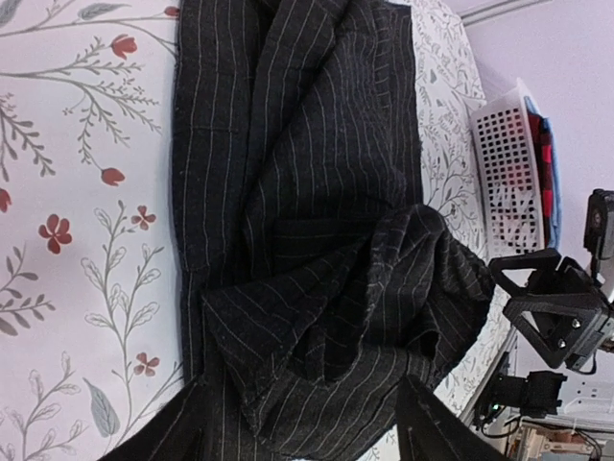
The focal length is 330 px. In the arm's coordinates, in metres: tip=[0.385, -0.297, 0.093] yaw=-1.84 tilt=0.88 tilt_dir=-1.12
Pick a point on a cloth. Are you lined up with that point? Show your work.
Cloth: at (331, 288)
Spot straight below the gripper: (305, 391)
Error right in the image ≈ 0.050 m
Error up in the image ≈ 0.027 m
Image right, in the arm's axes = (cos(yaw), sin(yaw)) = (cos(-1.84), sin(-1.84)) = (-0.266, -0.964)
Image up, in the arm's axes = (-sin(yaw), cos(yaw)) = (0.964, -0.266)
Move = error right · image right + error up · image up = 0.050 · (-0.266, -0.964) + 0.027 · (0.964, -0.266) = (0.013, -0.055) m
New position = tip + move = (0.385, -0.297) + (0.013, -0.055) = (0.398, -0.352) m
Distance to move = √(0.013² + (-0.055)²) = 0.057 m
Lined up (within 0.02 m)? 0.057 ≥ 0.02, so no
